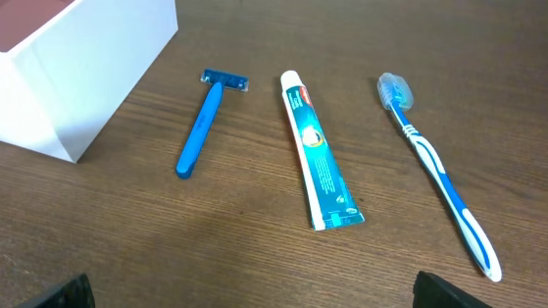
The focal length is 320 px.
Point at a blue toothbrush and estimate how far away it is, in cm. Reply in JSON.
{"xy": [396, 94], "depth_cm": 28.3}
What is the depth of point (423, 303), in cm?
9.0
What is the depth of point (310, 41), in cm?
34.7
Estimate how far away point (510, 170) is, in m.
0.259
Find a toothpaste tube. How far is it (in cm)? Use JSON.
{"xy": [334, 212], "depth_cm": 21.6}
